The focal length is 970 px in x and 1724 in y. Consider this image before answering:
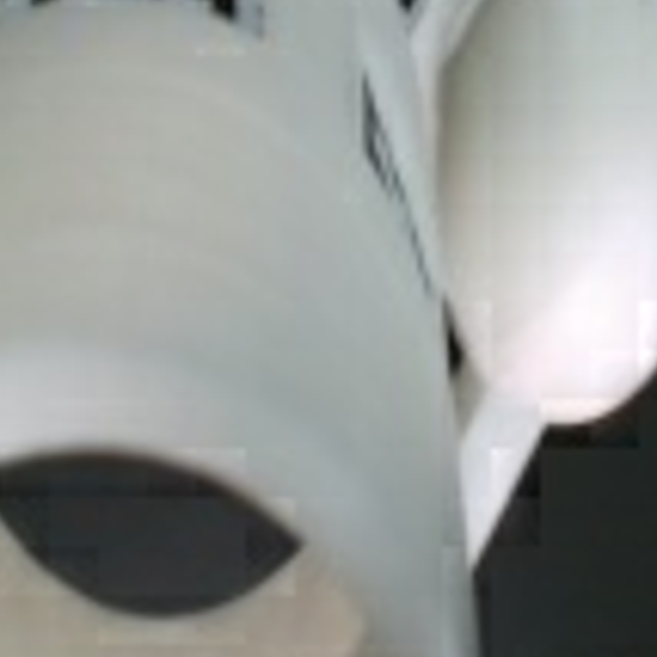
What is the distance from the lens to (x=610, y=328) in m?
0.20

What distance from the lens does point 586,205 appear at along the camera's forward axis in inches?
7.69

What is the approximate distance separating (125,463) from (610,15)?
210 millimetres

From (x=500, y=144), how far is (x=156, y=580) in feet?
0.65

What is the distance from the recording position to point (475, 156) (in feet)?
0.67

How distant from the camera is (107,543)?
353 millimetres

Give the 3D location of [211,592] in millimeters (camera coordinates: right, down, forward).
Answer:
(-42, 54, 358)

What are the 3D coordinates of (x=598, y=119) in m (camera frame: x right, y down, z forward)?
(0.056, -0.024, 0.195)

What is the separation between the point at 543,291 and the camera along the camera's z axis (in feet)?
0.66

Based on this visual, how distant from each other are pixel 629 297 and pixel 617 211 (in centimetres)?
1.1

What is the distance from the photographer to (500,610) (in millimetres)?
367

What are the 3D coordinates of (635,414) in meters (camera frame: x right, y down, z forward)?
(0.115, 0.018, 0.356)

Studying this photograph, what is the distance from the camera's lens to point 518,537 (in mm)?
362

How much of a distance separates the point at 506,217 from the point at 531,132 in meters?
0.01

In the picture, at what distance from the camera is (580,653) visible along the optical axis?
0.37m

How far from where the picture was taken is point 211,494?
1.160ft

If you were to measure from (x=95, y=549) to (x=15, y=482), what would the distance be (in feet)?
0.10
